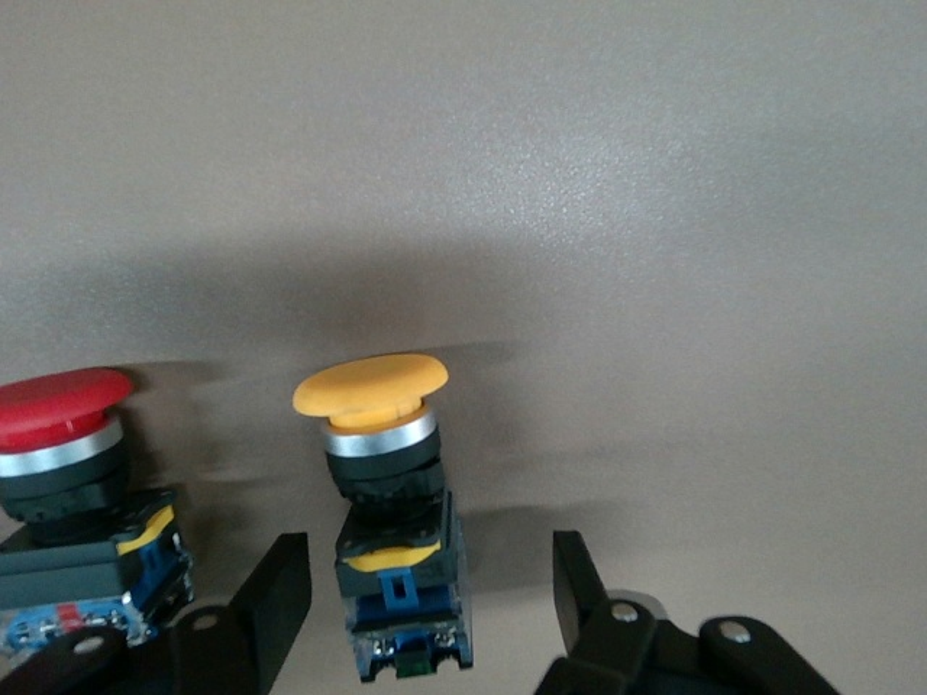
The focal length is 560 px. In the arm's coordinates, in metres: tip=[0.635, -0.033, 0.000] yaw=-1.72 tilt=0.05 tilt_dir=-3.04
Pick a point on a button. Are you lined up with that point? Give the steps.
Button: at (381, 478)
Where the gripper would land: (430, 553)
Gap right in the image ~ -0.010 m
Gap up in the image ~ 0.029 m
Image right, in the arm's axes = (cos(yaw), sin(yaw)) = (cos(-1.72), sin(-1.72)) = (-0.149, -0.989)
Image up, in the arm's axes = (-sin(yaw), cos(yaw)) = (0.989, -0.149)
Move = gap right * image right + gap up * image up = -0.010 * (-0.149, -0.989) + 0.029 * (0.989, -0.149) = (0.030, 0.006) m
New position = tip + move = (0.635, -0.033) + (0.030, 0.006) = (0.665, -0.027) m
Distance to move = sqrt(0.030**2 + 0.006**2) = 0.031 m
Lined up (within 0.02 m)? 0.031 >= 0.02, so no
